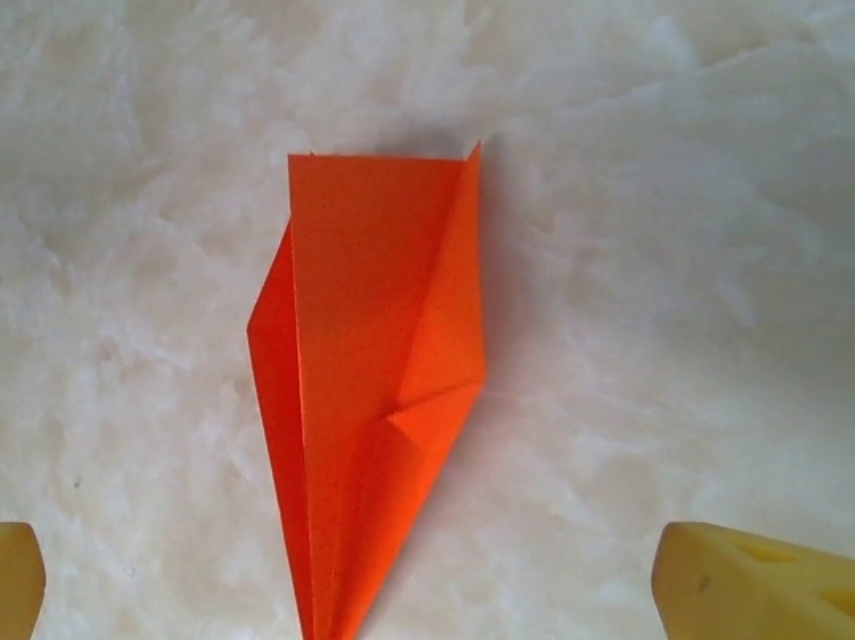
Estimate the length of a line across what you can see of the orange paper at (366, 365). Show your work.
True span ~ 15.2 cm
Opposite edges: (362, 157), (372, 598)
Span in pixels = sqrt((372 - 362)**2 + (598 - 157)**2) = 441 px
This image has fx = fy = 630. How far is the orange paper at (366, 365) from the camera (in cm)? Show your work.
Depth = focal length * true span / span in pixels = 630 * 15.2 / 441 = 21.7 cm
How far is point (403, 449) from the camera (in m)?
0.22
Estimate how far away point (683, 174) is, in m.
0.21
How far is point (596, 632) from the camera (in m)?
0.19
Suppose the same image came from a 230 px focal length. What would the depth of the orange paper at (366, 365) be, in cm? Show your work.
Depth = focal length * true span / span in pixels = 230 * 15.2 / 441 = 7.9 cm
